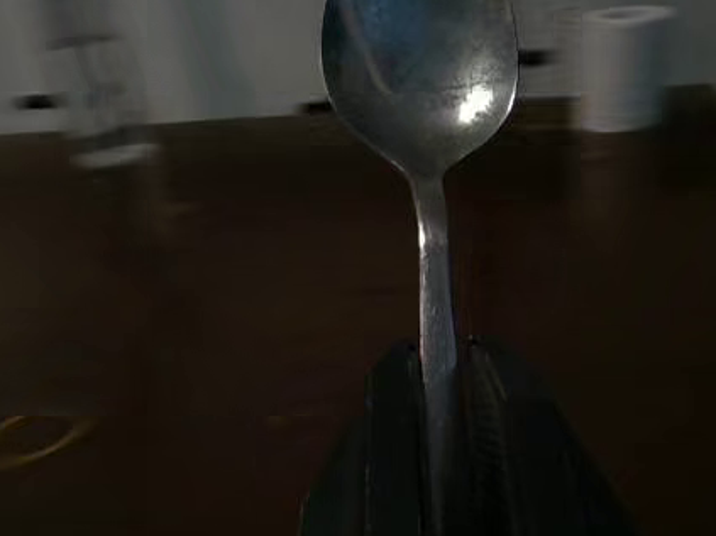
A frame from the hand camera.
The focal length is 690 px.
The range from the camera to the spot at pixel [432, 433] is 3.5 in.
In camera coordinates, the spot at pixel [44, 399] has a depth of 12.5 in.
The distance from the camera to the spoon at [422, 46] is 5.0 in.
